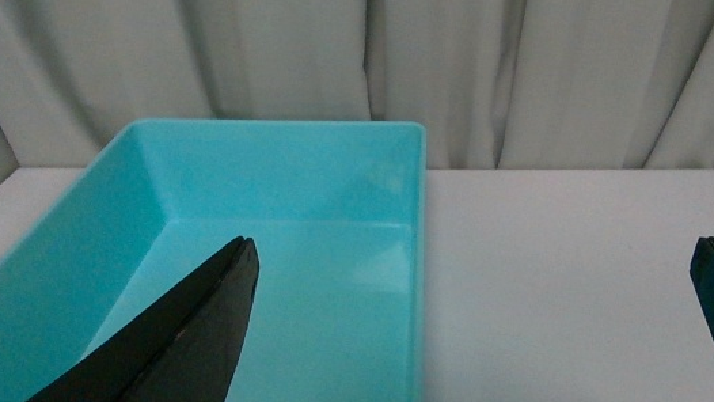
L/R offset to the teal bin @ column 391, row 201 from the tips? I need it in millimeters. Roughly is fine. Don't use digits.
Answer: Thirty-one millimetres left.
how much further does the gripper need to advance to be level with the teal bin @ column 391, row 201
I need it in millimeters. Roughly is fine. Don't use digits.
Answer: Two hundred ninety-five millimetres.
